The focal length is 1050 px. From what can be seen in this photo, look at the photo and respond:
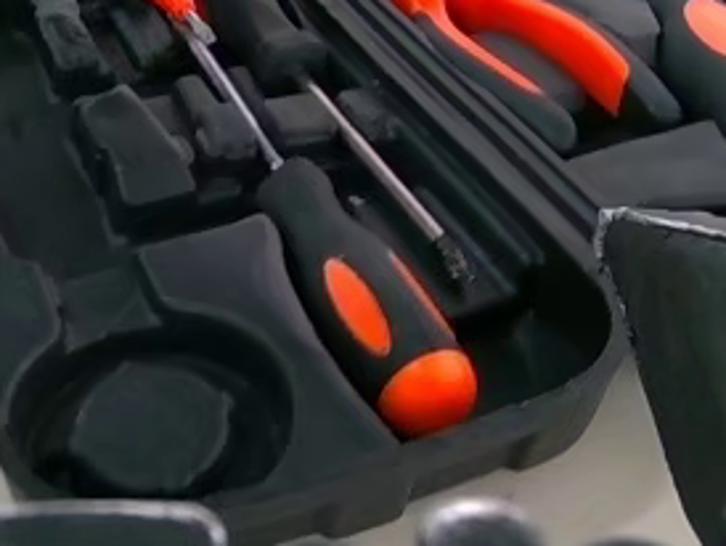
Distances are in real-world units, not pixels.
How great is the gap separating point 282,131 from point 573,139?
0.256 ft

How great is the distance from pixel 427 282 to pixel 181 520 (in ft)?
0.683

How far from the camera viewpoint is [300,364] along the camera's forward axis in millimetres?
222

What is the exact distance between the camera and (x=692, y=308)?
9.0 centimetres

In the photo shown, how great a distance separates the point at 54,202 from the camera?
27.9 centimetres

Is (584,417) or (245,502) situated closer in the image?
(245,502)

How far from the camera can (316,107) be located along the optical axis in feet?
0.969

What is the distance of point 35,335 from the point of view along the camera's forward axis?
22.1 centimetres

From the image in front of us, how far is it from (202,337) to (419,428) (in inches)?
1.99

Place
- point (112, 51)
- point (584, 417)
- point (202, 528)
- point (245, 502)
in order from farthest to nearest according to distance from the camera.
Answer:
point (112, 51)
point (584, 417)
point (245, 502)
point (202, 528)

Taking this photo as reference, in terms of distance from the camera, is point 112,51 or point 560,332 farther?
point 112,51

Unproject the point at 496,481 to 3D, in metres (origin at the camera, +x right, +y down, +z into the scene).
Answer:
(0.028, 0.045, 0.236)

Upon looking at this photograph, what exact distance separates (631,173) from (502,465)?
99mm

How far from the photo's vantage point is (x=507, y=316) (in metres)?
0.256

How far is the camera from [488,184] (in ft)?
0.892

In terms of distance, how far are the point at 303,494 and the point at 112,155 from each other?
0.393 ft

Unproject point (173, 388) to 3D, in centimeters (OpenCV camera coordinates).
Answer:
(-4.0, 2.4, 22.1)

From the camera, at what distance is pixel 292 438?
0.206 m

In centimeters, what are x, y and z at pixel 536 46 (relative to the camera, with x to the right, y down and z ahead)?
(5.4, -7.2, 33.7)

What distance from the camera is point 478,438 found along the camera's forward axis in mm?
205

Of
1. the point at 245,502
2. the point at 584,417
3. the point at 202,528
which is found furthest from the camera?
the point at 584,417

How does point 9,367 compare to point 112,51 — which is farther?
point 112,51
